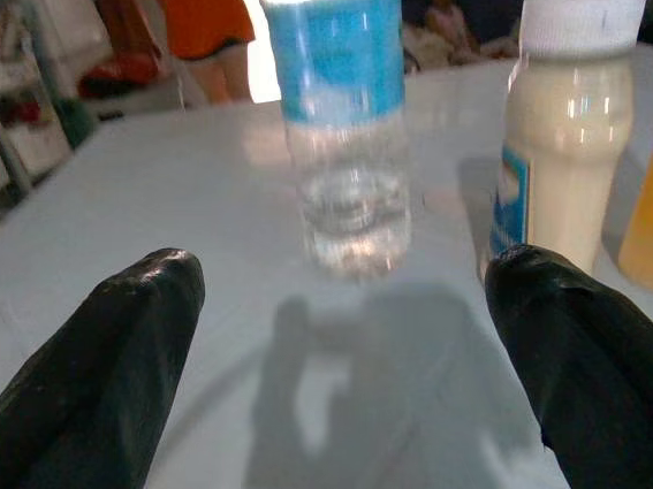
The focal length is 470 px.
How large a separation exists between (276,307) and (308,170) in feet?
0.257

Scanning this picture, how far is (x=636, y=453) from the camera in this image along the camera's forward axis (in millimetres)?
61

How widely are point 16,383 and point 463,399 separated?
16.9 cm

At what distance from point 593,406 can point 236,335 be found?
19.4cm

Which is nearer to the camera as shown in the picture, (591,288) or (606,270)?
(591,288)

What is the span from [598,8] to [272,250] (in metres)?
0.212

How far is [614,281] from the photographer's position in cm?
23.7

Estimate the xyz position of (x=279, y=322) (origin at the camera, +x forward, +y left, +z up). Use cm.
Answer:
(24.6, 2.5, -4.1)

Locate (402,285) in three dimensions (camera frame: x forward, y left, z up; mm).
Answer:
(258, -42, -23)

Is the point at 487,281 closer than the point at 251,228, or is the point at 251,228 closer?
the point at 487,281

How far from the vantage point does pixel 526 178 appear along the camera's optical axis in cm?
18.5

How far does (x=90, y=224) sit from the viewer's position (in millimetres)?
383

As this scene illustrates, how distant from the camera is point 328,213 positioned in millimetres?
237

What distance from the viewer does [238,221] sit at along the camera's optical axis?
34.9 cm

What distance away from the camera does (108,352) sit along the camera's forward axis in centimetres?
6.3

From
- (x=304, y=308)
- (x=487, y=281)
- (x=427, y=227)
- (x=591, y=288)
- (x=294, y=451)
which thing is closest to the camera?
(x=591, y=288)

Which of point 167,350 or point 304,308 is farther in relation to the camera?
point 304,308

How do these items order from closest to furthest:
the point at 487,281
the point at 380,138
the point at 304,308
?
the point at 487,281 → the point at 380,138 → the point at 304,308

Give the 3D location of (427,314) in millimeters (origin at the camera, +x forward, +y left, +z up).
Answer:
(237, -51, -35)

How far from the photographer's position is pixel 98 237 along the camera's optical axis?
362 mm

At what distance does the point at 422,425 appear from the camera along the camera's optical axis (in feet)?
0.600

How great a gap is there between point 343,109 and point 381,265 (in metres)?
0.090

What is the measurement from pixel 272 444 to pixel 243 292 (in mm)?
105
